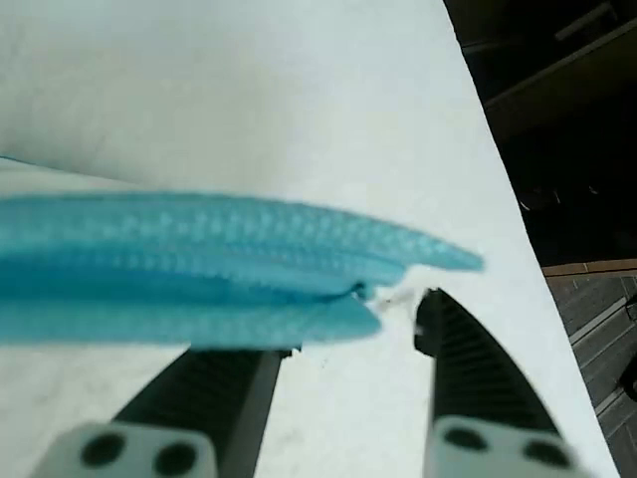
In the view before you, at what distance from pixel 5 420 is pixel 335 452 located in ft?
0.590

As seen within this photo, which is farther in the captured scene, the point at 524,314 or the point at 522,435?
the point at 524,314

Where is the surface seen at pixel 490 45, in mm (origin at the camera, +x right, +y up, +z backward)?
(598, 718, -1668)

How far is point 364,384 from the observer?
29.9cm

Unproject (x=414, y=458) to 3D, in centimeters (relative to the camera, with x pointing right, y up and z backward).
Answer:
(5.9, -14.9, -30.7)

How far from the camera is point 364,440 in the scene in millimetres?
293

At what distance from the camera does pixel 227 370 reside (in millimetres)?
100

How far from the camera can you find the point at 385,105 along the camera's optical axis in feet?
1.131

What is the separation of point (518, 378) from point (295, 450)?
208mm

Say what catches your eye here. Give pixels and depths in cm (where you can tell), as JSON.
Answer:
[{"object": "white table", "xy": [250, 90], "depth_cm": 29.7}, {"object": "dark floor", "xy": [567, 149], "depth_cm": 119.7}, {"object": "pouch", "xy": [200, 270]}]

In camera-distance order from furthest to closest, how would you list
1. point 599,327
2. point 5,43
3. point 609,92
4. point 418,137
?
point 599,327 > point 609,92 > point 418,137 > point 5,43

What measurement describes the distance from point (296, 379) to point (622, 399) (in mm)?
1929

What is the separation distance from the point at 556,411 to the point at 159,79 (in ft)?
1.278

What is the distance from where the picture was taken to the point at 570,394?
1.256 ft

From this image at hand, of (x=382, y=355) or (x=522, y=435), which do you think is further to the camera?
(x=382, y=355)

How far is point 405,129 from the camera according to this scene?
34.9 centimetres

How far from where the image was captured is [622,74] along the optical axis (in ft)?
3.543

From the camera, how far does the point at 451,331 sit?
11.5 cm
